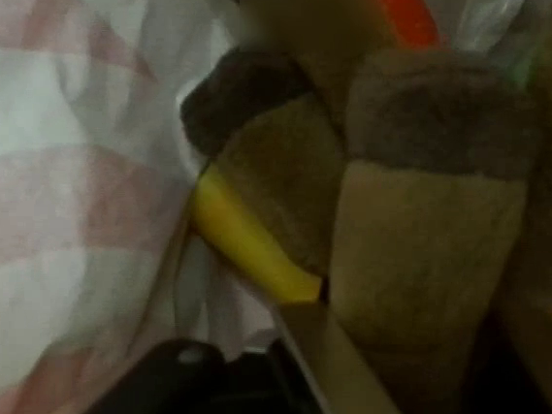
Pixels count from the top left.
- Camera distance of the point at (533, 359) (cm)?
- Depth: 11.3 cm.
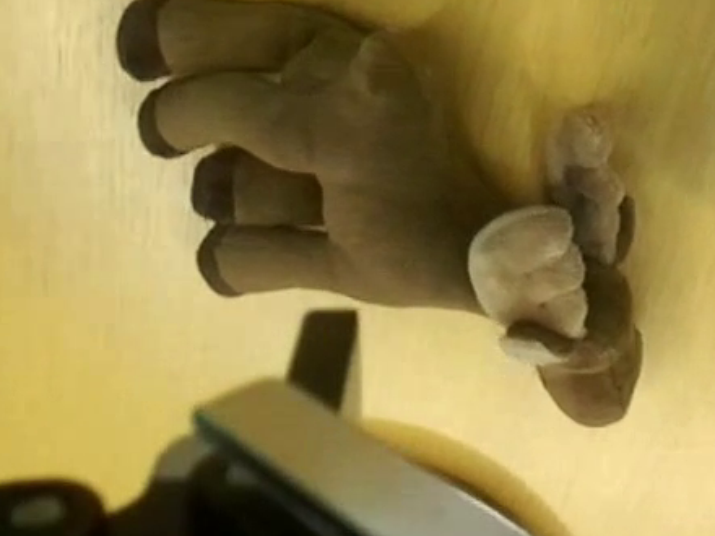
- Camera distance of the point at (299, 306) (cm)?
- Depth: 52.0 cm.
